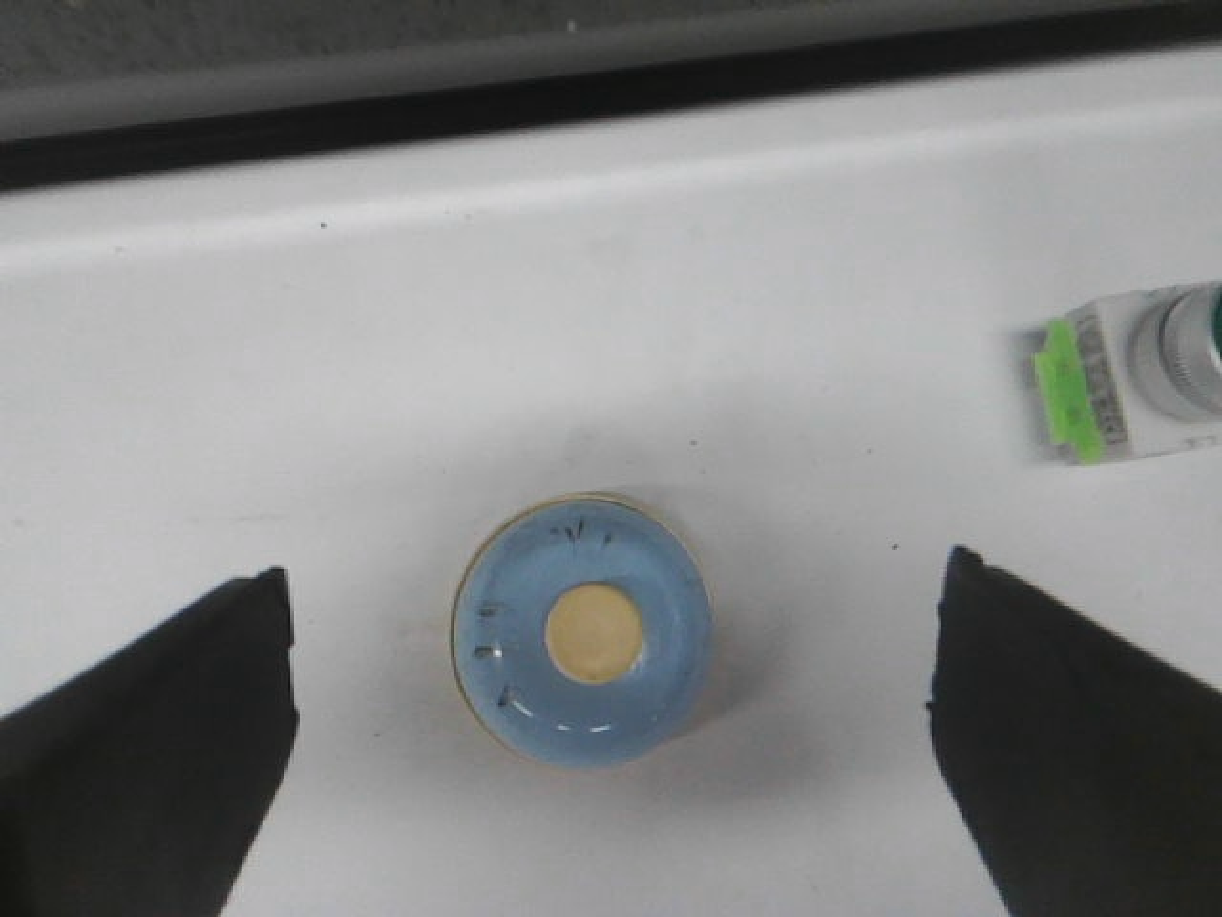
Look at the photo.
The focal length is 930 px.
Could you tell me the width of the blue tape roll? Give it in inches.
Approximately 2.2 inches.
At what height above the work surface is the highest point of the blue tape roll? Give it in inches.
It reaches 1.6 inches.
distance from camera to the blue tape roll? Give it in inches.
I'd say 7.7 inches.
